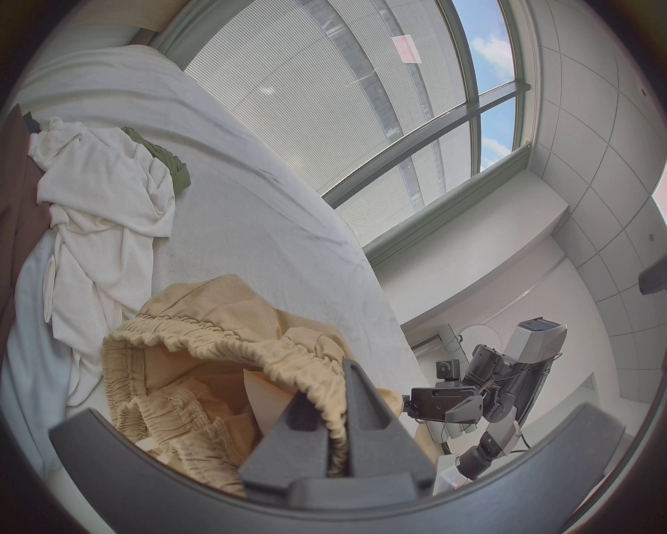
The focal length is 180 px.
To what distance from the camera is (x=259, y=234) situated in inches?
14.72

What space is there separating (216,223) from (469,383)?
0.511 metres

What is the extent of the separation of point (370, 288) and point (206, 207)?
2.769ft

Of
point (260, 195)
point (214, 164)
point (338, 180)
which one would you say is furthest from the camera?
point (338, 180)

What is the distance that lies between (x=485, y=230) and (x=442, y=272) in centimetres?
72.2

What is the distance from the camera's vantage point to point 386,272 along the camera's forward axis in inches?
82.17

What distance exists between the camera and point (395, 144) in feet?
3.996

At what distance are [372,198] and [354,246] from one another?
1.856 ft

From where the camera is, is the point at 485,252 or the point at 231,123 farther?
the point at 485,252

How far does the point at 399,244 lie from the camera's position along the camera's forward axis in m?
1.917

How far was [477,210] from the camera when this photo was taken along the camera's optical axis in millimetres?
1712

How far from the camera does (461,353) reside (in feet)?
5.399

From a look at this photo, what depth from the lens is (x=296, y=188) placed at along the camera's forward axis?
82.6 cm

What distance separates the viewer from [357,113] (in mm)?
981

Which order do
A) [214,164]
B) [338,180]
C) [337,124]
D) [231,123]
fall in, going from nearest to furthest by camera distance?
[214,164] < [231,123] < [337,124] < [338,180]

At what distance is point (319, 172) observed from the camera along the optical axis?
126.8 cm

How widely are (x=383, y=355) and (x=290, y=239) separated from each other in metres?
0.492

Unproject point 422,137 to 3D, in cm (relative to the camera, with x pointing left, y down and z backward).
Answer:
(-69.4, -100.8, -112.6)

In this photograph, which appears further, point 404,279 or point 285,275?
point 404,279

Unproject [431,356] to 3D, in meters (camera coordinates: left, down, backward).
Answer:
(-1.294, 1.165, -2.026)

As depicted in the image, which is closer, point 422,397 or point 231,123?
point 422,397

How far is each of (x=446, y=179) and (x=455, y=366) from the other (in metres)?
1.976

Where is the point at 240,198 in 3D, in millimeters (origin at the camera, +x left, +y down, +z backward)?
(217, -161, -378)
